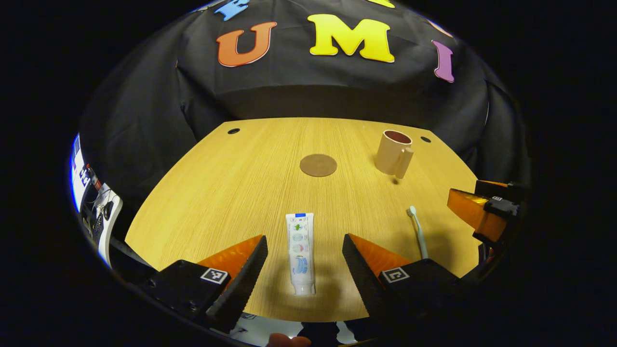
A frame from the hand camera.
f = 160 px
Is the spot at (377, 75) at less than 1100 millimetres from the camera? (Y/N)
Y
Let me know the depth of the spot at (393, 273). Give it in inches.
approximately 2.6 inches
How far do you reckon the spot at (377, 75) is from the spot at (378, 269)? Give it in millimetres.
approximately 687 millimetres
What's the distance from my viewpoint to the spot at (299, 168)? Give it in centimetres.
approximately 34.9 centimetres
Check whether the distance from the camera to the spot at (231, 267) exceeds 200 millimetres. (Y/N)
N
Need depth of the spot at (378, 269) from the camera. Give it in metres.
approximately 0.081 metres
